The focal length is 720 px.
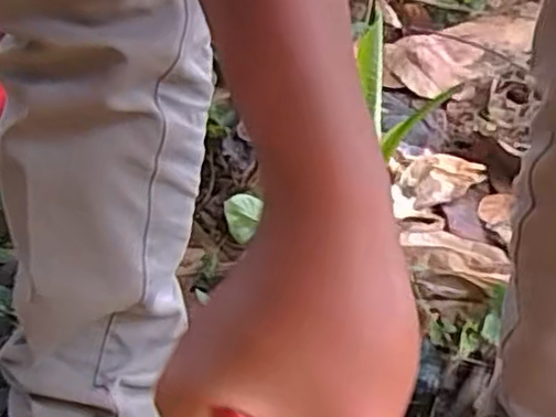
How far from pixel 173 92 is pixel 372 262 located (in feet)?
0.93

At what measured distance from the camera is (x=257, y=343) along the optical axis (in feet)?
0.76

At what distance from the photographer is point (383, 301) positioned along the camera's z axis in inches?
9.14

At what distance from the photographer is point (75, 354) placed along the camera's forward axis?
0.57 meters

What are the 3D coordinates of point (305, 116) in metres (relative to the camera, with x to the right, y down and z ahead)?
(0.007, -0.030, 0.237)

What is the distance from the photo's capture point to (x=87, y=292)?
499 mm

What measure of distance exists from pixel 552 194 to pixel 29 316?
354mm

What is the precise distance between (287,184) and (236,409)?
0.07 metres

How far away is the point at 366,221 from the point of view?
0.766 feet

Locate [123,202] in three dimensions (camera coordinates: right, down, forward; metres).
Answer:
(-0.108, -0.004, 0.484)

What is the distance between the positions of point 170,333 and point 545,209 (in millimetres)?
313

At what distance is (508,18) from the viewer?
4.080 ft

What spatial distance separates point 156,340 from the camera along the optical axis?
0.60m

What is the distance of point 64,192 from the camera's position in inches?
18.43

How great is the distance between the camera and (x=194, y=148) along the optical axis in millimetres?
523

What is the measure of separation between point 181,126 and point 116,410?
23.5 cm

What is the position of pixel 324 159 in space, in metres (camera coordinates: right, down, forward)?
(0.013, -0.016, 0.235)
